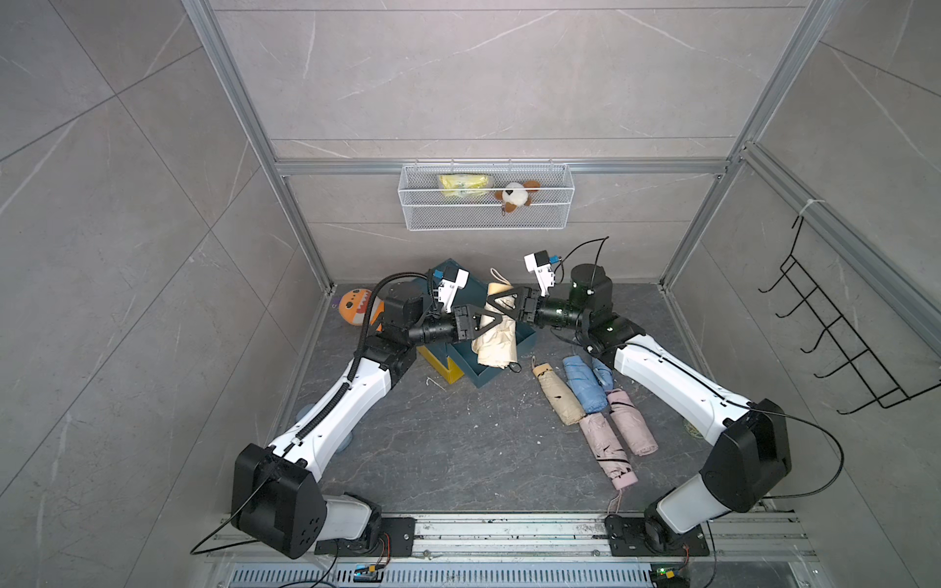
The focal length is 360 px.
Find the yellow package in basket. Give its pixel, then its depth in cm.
(451, 184), 85.4 cm
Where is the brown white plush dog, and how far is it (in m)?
(515, 194), 0.871 m
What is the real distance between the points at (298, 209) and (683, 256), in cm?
119.9
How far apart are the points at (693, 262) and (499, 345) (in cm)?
85.2
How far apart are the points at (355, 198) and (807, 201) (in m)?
1.07
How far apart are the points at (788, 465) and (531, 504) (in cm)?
49.4
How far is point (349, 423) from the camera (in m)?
0.50
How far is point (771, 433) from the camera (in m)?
0.44
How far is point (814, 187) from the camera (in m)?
0.73
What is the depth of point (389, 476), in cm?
83.7
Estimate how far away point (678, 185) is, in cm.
100.1
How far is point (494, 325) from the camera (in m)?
0.69
